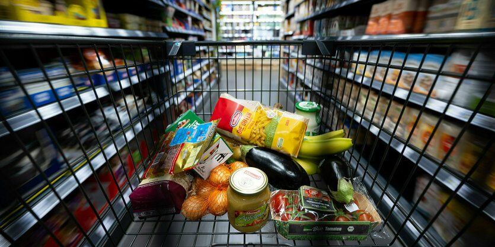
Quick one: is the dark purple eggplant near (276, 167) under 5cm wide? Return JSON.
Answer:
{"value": false}
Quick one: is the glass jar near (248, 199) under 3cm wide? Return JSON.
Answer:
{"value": false}
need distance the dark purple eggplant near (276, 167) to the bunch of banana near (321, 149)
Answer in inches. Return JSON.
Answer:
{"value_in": 5.6}
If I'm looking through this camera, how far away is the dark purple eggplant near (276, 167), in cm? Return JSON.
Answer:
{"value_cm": 55.5}
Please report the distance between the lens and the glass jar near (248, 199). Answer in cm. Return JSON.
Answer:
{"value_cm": 43.1}
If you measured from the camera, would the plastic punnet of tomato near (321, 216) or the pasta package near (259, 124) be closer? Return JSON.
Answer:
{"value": "plastic punnet of tomato"}
